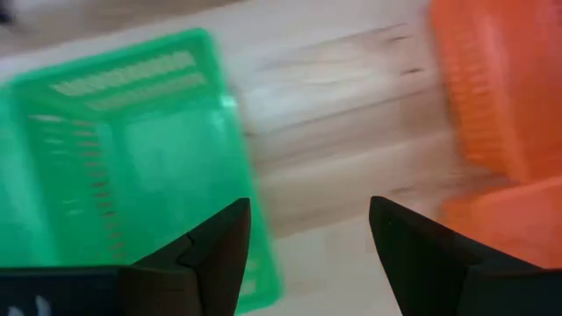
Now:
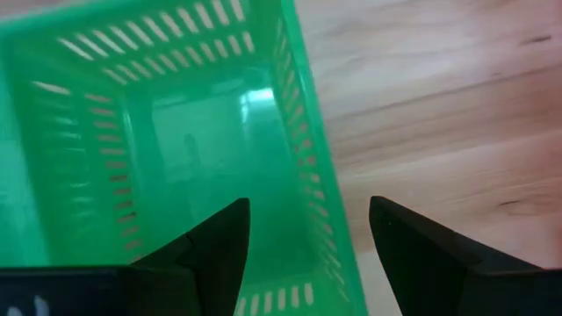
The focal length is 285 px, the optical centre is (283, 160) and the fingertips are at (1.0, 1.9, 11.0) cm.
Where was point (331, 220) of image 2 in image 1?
[255, 214]
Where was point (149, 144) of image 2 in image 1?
[126, 156]
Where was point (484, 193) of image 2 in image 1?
[379, 184]
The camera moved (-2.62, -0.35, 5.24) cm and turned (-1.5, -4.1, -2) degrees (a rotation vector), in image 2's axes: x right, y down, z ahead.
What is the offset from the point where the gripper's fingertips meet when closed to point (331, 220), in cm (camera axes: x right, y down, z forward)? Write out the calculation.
Same point in image 1: (255, 214)
Lens distortion: small
With the camera's turn undone = (255, 214) rotated by (1.5, 4.1, 2) degrees = (274, 205)
Disparity in x = 274 - 331 = -57 px
Pixels from centre = 274 - 283 = -9 px
Depth = (focal length · move right - pixels from centre · move ahead) / disparity = (285 · (-2.62) - (-9) · 5.24) / (-57) = (-746.7 - (-47.16)) / (-57) = -699.54 / (-57) = 12.3 cm
Right of the camera = (x - centre x) · depth / focal length = (331 - 283) · 12.3 / 285 = 2.1 cm
Down from the camera = (y - centre y) · depth / focal length = (220 - 160) · 12.3 / 285 = 2.6 cm
Offset = (right, down, depth) - fingertips = (2.1, 2.6, 12.3) - (1.0, 1.9, 11.0) = (1.1, 0.7, 1.3) cm
Between the fingers? maybe
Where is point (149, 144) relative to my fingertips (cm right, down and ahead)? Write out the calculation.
Same point in image 1: (126, 156)
Lens distortion: small
With the camera's turn undone = (126, 156) rotated by (1.5, 4.1, 2) degrees = (152, 144)
Disparity in x = 152 - 149 = 3 px, too small to triangulate
Depth ≈ 17.8 cm
Right of the camera = (x - centre x) · depth / focal length = (149 - 283) · 17.8 / 285 = -8.4 cm
Down from the camera = (y - centre y) · depth / focal length = (144 - 160) · 17.8 / 285 = -1.0 cm
Offset = (right, down, depth) - fingertips = (-8.4, -1.0, 17.8) - (1.0, 1.9, 11.0) = (-9.4, -2.9, 6.8) cm
Between the fingers? no
